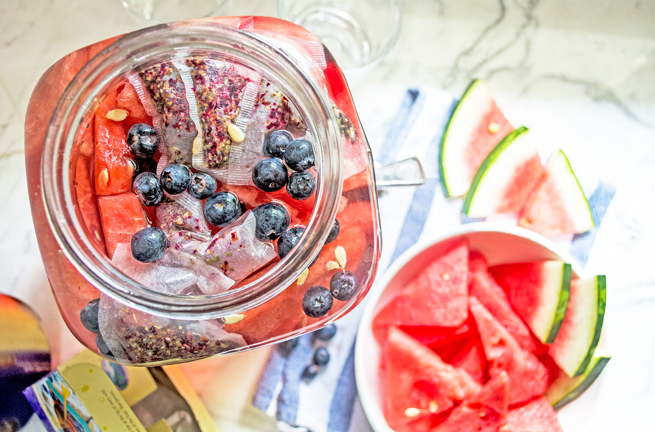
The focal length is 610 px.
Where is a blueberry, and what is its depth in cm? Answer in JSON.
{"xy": [270, 221], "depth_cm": 25.8}
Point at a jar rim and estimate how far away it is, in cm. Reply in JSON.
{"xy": [86, 102], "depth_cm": 25.9}
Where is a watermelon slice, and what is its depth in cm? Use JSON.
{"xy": [469, 138], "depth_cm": 43.4}
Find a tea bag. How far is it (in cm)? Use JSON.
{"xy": [161, 335], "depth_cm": 27.9}
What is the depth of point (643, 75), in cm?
45.9
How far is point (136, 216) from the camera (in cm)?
27.2
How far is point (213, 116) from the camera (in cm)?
26.3
